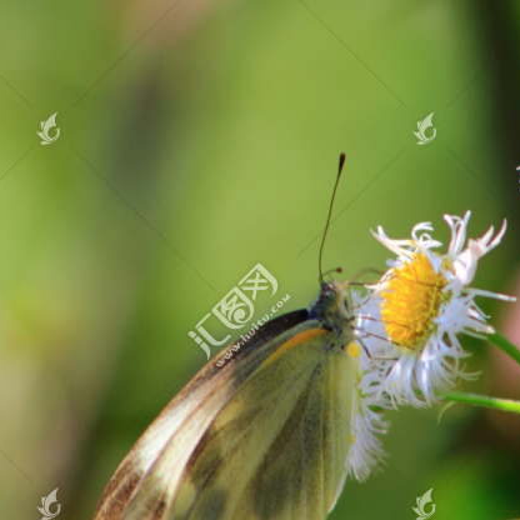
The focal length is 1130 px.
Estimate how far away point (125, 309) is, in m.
0.134
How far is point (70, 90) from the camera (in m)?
0.157
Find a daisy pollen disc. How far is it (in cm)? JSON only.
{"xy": [413, 301], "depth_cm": 8.6}
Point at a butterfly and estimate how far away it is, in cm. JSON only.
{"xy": [241, 455], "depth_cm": 9.9}
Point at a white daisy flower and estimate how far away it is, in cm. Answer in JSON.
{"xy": [421, 316], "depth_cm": 8.6}
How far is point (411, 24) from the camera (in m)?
0.157
